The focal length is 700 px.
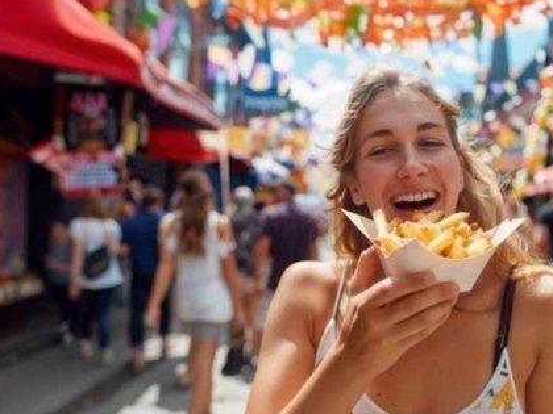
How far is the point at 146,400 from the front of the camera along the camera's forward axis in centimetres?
698

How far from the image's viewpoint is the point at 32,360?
8680mm

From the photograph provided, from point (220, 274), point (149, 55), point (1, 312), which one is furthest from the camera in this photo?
point (149, 55)

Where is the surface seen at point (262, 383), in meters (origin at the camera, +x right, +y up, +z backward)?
(-0.02, -0.36, -1.43)

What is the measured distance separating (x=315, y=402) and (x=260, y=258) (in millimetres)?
6507

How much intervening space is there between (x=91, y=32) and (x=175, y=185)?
35.6 feet

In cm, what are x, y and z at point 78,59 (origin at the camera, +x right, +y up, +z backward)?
(-184, 140, -712)

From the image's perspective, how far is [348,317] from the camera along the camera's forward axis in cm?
117

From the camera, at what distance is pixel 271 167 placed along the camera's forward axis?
19365 mm

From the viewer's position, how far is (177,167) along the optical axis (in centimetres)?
1790

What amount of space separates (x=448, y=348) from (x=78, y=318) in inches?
313

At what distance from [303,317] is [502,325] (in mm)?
431

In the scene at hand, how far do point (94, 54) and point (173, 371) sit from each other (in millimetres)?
3561

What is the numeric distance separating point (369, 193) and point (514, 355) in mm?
505

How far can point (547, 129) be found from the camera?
57.7 feet

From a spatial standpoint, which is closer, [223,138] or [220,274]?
[220,274]

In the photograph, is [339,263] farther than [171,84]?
No

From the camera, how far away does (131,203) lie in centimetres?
1289

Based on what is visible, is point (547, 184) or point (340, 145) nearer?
point (340, 145)

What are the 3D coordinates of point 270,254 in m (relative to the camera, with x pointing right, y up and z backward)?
(-0.04, -0.51, -7.53)

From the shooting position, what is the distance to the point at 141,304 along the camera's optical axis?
28.3 ft

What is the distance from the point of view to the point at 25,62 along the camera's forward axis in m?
8.75

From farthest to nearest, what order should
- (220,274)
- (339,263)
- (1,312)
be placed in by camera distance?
(1,312) > (220,274) > (339,263)
